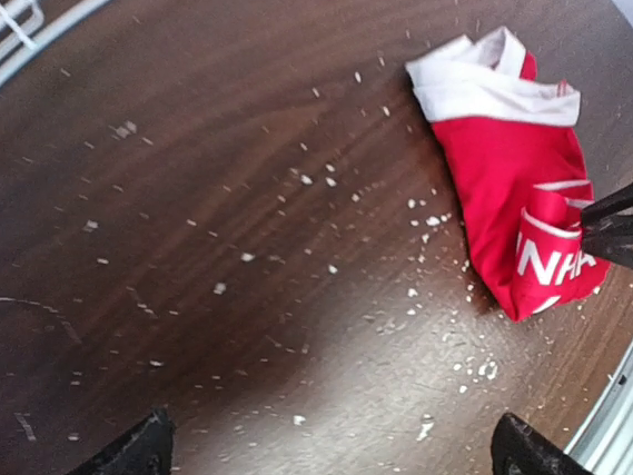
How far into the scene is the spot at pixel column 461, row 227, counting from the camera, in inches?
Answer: 7.6 in from the camera.
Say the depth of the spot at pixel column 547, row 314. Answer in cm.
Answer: I'd say 19.8 cm.
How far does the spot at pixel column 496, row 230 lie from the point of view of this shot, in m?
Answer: Approximately 0.183 m.
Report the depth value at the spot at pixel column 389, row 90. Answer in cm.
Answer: Close to 20.1 cm.
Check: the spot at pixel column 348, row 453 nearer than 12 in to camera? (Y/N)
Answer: Y.
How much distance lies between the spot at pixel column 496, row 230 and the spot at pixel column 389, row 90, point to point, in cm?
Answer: Around 9.9 cm.
